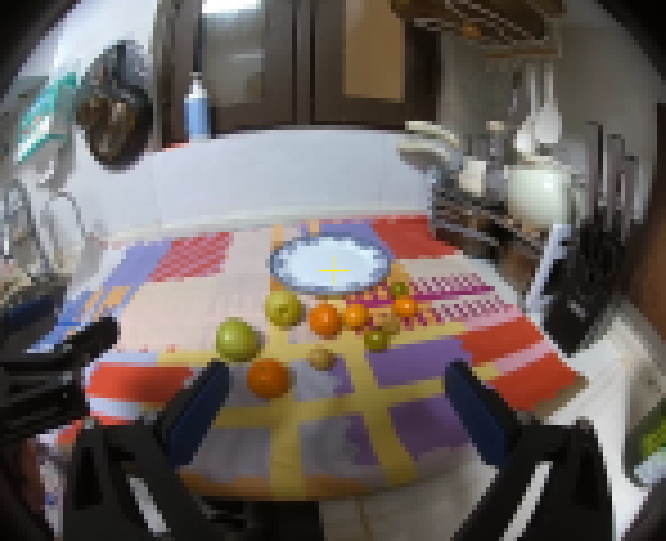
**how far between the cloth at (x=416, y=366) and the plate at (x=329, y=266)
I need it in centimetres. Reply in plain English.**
Around 25.3 cm, point to point.

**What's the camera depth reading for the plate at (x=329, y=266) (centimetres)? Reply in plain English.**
Looks like 46.9 cm.

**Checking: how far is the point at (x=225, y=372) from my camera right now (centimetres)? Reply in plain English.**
About 9.9 cm from the camera.

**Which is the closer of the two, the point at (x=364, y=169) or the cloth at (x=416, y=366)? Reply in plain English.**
Pretty sure it's the cloth at (x=416, y=366).

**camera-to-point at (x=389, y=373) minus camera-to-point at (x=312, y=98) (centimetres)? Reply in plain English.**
That's about -24.6 cm.

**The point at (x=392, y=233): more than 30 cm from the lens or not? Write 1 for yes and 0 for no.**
1

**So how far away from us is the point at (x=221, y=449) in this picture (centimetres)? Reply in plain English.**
18.6 cm.

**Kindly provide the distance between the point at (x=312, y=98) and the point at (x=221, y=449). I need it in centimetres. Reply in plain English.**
70.9 cm

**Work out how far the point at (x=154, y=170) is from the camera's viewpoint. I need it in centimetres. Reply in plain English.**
It's about 47.2 cm away.

